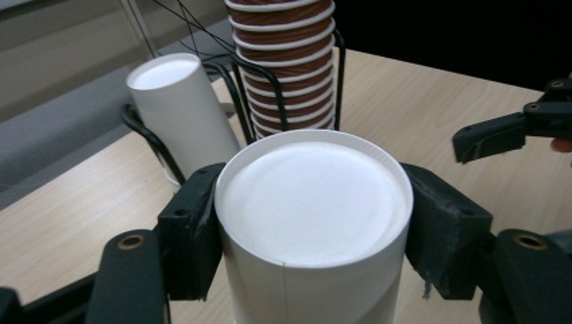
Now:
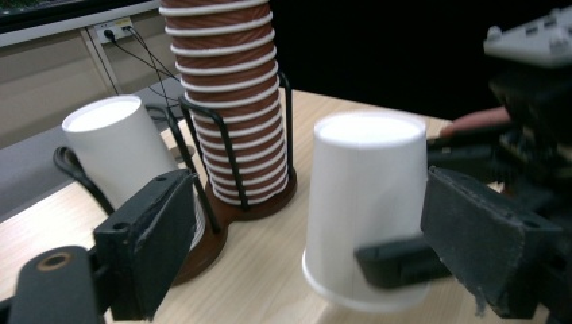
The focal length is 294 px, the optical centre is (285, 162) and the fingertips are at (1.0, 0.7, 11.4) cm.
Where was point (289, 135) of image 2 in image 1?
[338, 96]
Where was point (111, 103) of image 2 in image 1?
[169, 61]
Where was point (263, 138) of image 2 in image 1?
[314, 100]
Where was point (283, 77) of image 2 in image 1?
[339, 35]
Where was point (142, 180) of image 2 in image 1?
[201, 140]
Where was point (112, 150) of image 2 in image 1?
[175, 108]
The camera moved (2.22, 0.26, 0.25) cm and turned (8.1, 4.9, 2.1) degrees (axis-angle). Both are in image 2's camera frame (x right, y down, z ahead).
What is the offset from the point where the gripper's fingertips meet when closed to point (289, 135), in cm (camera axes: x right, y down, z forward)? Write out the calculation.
Match in image 1: (338, 96)
Lens distortion: small
Without the rotation = (338, 96) rotated by (-8.1, -4.9, -2.1) degrees = (310, 138)
Shift in x = 310 - 289 = 21 px
Pixels from centre = 310 - 285 = 25 px
Depth = (focal length * move right - pixels from centre * move ahead) / shift = (294 * 2.22 - 25 * 0.25) / 21 = (652.68 - 6.25) / 21 = 646.43 / 21 = 30.8 cm
Right of the camera = (x - centre x) * depth / focal length = (289 - 285) * 30.8 / 294 = 0.4 cm
Down from the camera = (y - centre y) * depth / focal length = (135 - 162) * 30.8 / 294 = -2.8 cm
Offset = (right, down, depth) - fingertips = (0.4, -2.8, 30.8) - (1.0, 0.7, 11.4) = (-0.6, -3.5, 19.4) cm
Between the fingers? no
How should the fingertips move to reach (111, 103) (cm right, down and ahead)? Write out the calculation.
Match in image 1: (169, 61)
Lens distortion: small
Without the rotation = (169, 61) rotated by (-8.1, -4.9, -2.1) degrees = (141, 107)
Shift in x = 141 - 111 = 30 px
Pixels from centre = 141 - 285 = -144 px
Depth = (focal length * move right - pixels from centre * move ahead) / shift = (294 * 2.22 - (-144) * 0.25) / 30 = (652.68 - (-36)) / 30 = 688.68 / 30 = 23.0 cm
Right of the camera ≈ -13.8 cm
Down from the camera ≈ -4.7 cm
Offset = (right, down, depth) - fingertips = (-13.8, -4.7, 23.0) - (1.0, 0.7, 11.4) = (-14.8, -5.4, 11.6) cm
Between the fingers? no
